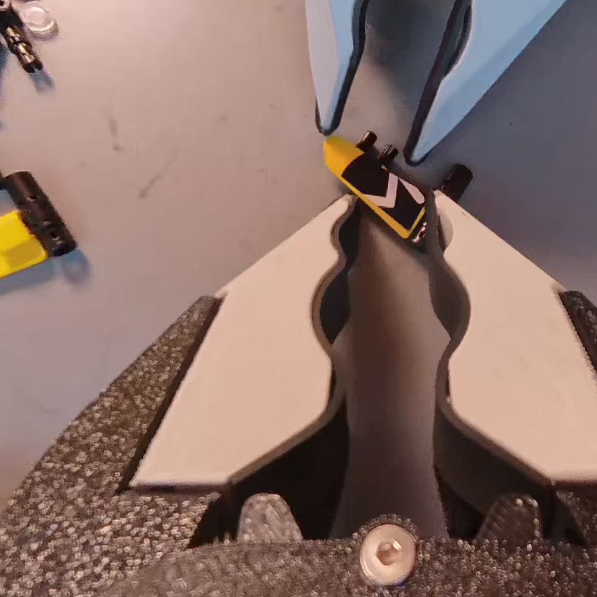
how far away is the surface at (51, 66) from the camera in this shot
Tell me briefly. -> 0.158 metres or so.
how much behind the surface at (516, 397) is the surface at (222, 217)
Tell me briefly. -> Just about 0.082 metres.
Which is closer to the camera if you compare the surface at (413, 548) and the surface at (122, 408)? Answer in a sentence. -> The surface at (413, 548) is the nearer one.
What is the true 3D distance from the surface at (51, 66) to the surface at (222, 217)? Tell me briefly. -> Best guess: 0.068 metres.
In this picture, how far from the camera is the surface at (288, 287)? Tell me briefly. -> 0.101 metres, roughly.
